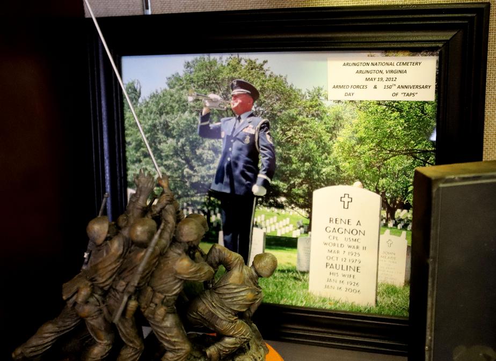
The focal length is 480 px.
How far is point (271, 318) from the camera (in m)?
0.359
